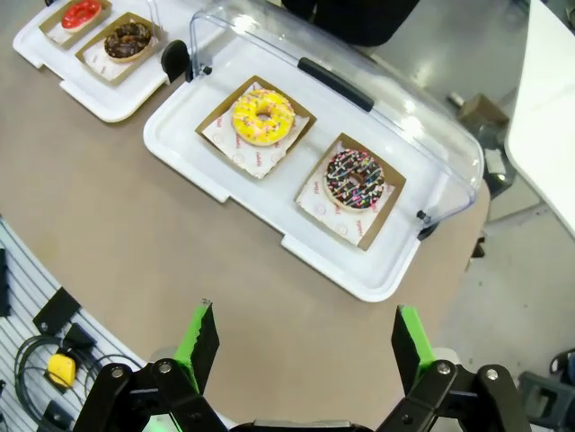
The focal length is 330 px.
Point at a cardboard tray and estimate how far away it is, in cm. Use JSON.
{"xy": [128, 17], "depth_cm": 50.1}
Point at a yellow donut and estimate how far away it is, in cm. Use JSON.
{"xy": [258, 130], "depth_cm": 47.0}
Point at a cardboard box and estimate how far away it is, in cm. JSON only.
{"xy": [55, 20], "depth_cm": 47.9}
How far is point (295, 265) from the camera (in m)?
0.473
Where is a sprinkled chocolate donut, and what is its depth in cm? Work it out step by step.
Location: (354, 175)
Edges: (354, 150), (354, 210)
Size in the image = 210 - 150 = 60 px
Actual size ≈ 9.1 cm
Distance from the camera = focal length · actual size / size in the image = 330 · 9.1 / 60 = 50.0 cm
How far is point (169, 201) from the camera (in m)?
0.464
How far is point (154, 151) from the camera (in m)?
0.448
